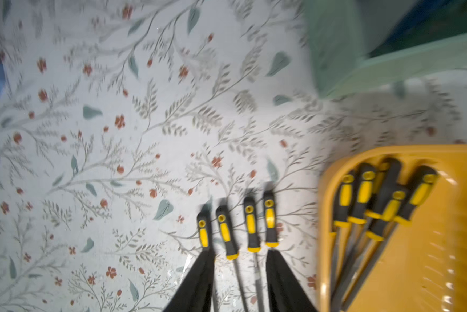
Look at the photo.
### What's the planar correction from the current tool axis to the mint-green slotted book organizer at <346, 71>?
Right: 81 mm; up: 81 mm

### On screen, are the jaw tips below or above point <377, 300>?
Above

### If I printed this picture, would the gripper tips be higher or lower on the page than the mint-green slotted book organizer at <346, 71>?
Lower

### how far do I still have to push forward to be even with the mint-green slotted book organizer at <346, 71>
About 91 mm

